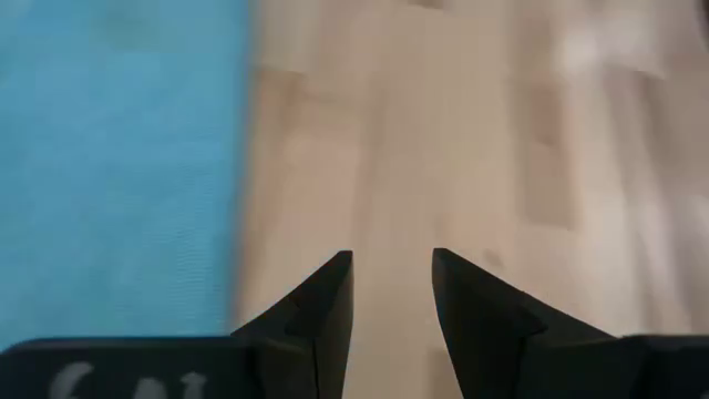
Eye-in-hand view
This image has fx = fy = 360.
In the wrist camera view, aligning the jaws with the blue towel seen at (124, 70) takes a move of 5.6 in left and 2.3 in up.
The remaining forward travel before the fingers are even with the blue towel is 4.6 in.
